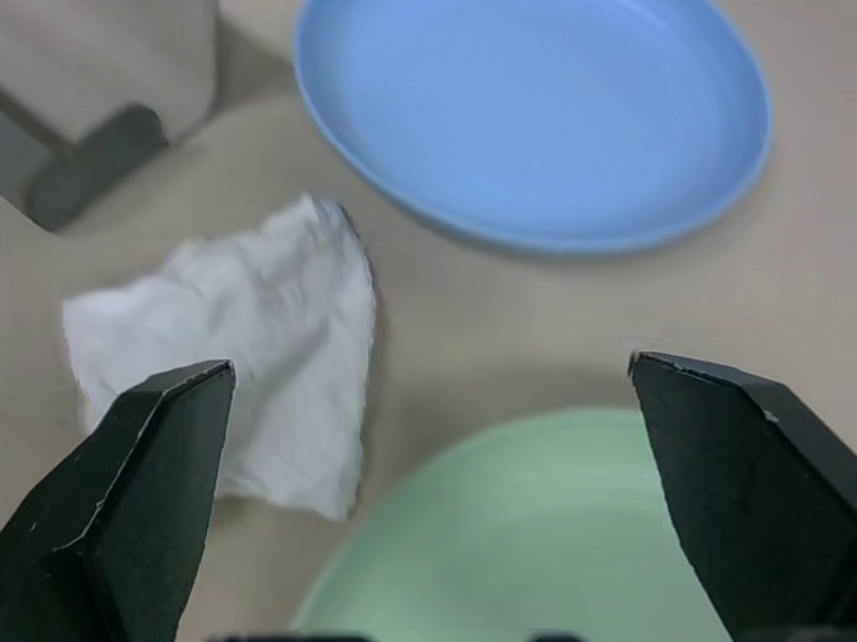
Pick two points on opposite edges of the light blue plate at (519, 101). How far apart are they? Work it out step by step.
True size ≈ 17.8 cm
Opposite edges: (306, 101), (767, 101)
Size in the image = 767 - 306 = 461 px
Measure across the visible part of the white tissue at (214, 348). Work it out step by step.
True size ≈ 9.0 cm
Opposite edges: (65, 336), (367, 362)
Size in the image = √((367 - 65)² + (362 - 336)²) = 303 px
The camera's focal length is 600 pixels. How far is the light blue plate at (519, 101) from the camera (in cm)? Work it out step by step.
Distance from the camera = focal length × true size / size in the image = 600 × 17.8 / 461 = 23.2 cm
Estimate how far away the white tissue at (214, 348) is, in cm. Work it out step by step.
Distance from the camera = focal length × true size / size in the image = 600 × 9.0 / 303 = 17.8 cm
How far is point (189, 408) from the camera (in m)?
0.08
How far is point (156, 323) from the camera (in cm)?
18.1
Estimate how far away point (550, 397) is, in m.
0.18
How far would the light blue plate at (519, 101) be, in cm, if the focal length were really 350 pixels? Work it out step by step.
Distance from the camera = focal length × true size / size in the image = 350 × 17.8 / 461 = 13.5 cm
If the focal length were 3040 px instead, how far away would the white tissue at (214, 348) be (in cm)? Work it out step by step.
Distance from the camera = focal length × true size / size in the image = 3040 × 9.0 / 303 = 90.3 cm
